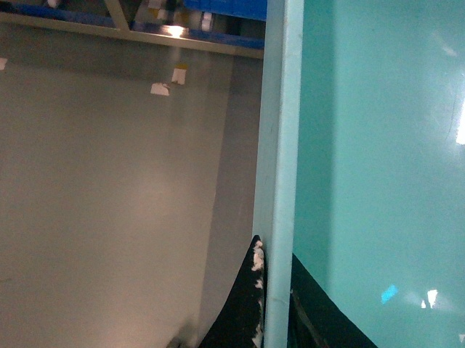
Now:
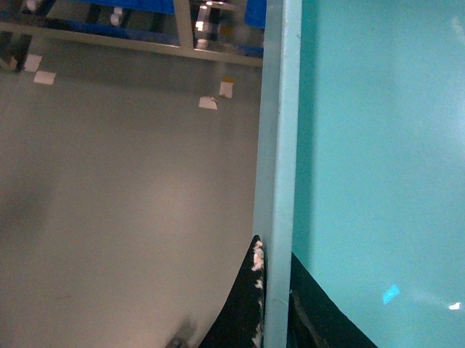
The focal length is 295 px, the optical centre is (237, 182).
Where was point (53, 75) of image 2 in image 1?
[4, 60]
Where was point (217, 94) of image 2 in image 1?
[170, 81]
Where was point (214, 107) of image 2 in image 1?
[166, 94]
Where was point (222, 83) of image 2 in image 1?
[175, 69]
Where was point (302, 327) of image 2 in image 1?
on the gripper
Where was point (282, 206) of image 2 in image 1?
moved
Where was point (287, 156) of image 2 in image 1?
moved
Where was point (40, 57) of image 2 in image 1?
out of view
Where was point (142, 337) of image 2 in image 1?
[79, 322]
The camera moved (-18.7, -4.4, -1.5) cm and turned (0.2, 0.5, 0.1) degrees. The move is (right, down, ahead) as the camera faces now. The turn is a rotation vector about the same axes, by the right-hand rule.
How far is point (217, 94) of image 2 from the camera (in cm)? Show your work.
Match in image 1: (170, 81)
Lens distortion: small
Corrected for the turn = (170, 81) rotated by (-0.2, -0.5, -0.1) degrees = (167, 82)
Parallax in x = 167 - 217 = -50 px
Pixels from centre = 167 - 237 = -70 px
Depth = (focal length * move right - pixels from centre * move ahead) / parallax = (295 * (-18.7) - (-70) * (-1.5)) / (-50) = (-5516.5 - 105) / (-50) = -5621.5 / (-50) = 112.4 cm
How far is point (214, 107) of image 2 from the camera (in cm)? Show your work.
Match in image 1: (166, 94)
Lens distortion: small
Corrected for the turn = (166, 94) rotated by (-0.2, -0.5, -0.1) degrees = (163, 95)
Parallax in x = 163 - 214 = -51 px
Pixels from centre = 163 - 237 = -74 px
Depth = (focal length * move right - pixels from centre * move ahead) / parallax = (295 * (-18.7) - (-74) * (-1.5)) / (-51) = (-5516.5 - 111) / (-51) = -5627.5 / (-51) = 110.3 cm
